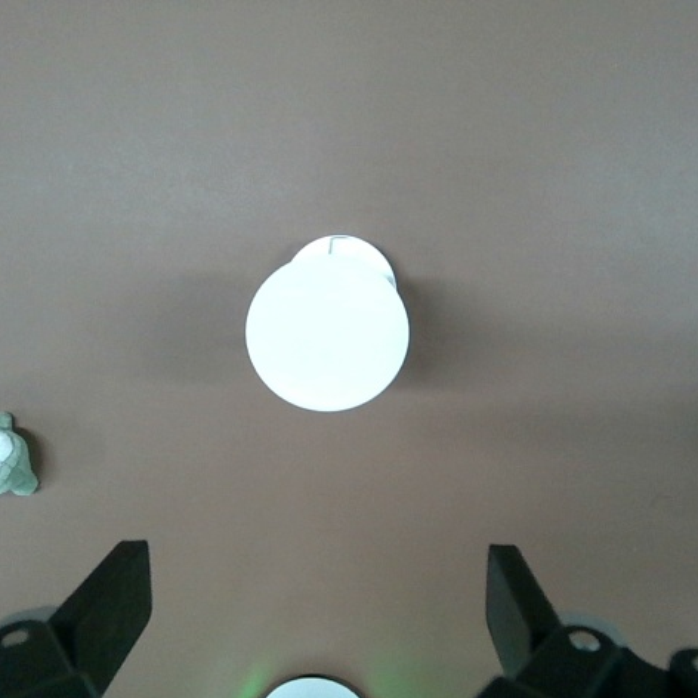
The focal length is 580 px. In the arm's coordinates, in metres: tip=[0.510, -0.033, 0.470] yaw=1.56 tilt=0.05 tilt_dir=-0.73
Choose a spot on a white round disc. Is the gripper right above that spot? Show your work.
White round disc: pixel (326, 324)
Where the gripper would land: (352, 405)
Gap right in the picture ~ -0.019 m
Gap up in the picture ~ 0.057 m
Picture right, in the arm's axes = (cos(yaw), sin(yaw)) = (cos(1.56), sin(1.56)) = (0.011, 1.000)
Picture up, in the arm's axes = (-sin(yaw), cos(yaw)) = (-1.000, 0.011)
Move = gap right * picture right + gap up * picture up = -0.019 * (0.011, 1.000) + 0.057 * (-1.000, 0.011) = (-0.057, -0.018) m
New position = tip + move = (0.510, -0.033) + (-0.057, -0.018) = (0.453, -0.051) m
Length of the move = sqrt((-0.057)**2 + (-0.018)**2) = 0.060 m
Lined up (within 0.02 m)? 0.060 >= 0.02, so no
